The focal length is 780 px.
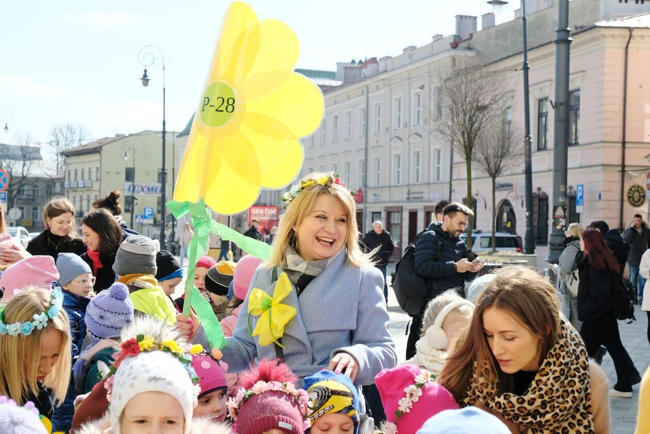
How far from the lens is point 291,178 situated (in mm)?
4012

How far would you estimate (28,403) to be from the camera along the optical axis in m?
2.65

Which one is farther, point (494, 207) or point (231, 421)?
point (494, 207)

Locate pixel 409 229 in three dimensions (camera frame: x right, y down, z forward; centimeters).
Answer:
(469, 72, 4359)

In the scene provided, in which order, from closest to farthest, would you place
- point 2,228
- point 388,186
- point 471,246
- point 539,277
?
point 539,277
point 2,228
point 471,246
point 388,186

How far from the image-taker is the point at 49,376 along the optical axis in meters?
3.85

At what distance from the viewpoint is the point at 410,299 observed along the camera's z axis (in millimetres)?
8023

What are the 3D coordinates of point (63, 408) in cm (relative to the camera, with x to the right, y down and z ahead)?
(-138, 101, 414)

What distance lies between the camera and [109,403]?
3.27 meters

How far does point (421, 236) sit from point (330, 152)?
4502 cm

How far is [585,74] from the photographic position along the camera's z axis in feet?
96.1

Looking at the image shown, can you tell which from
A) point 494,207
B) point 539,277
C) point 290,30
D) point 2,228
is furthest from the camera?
point 494,207

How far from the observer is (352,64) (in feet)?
187

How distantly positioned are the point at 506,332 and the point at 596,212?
26.6 m

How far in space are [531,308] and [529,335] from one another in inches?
3.9

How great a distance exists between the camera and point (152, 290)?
4.49 m

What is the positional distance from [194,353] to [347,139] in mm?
47847

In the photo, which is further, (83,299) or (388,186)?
(388,186)

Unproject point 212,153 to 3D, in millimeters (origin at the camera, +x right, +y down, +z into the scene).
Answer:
(-550, -314, 3848)

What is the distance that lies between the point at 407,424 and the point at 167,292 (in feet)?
10.9

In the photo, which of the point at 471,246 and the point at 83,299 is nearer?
the point at 83,299

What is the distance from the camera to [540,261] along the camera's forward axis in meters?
28.7

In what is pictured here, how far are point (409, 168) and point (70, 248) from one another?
37.5 metres
